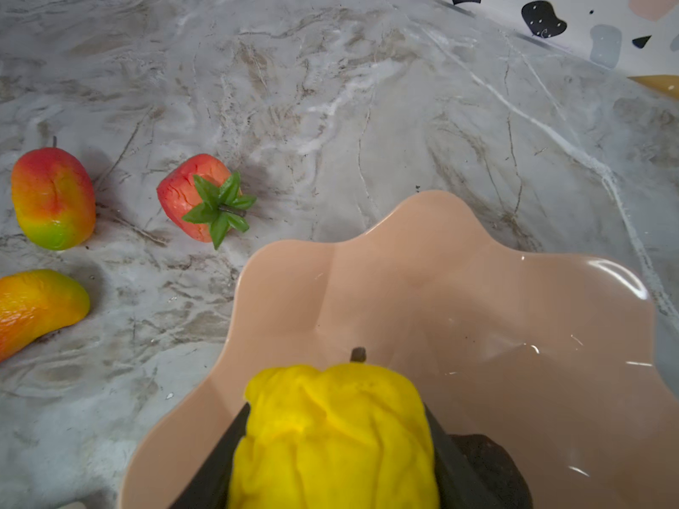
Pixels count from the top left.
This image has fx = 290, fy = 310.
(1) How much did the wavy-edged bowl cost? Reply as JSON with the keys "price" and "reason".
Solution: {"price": null, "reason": "I can't tell the price of the bowl from the photo."}
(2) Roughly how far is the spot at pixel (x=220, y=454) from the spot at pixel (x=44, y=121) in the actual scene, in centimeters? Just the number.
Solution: 34.7
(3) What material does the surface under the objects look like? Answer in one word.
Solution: Marble
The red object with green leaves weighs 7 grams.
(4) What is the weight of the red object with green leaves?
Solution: The red object with green leaves weighs 7 grams.
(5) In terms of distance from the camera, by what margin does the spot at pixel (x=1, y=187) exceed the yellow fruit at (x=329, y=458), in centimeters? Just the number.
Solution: 17.3
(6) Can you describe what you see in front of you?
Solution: A bumpy yellow object with a short dark stem is at the bottom of my view, in front of a glossy pinkish bowl with a wavy rim. To the left, a strawberry-like object with green leaves and two red, yellow and green fruit-like objects rest on a grey marble-patterned surface. Part of a white item with coloured patches shows in the top right corner.
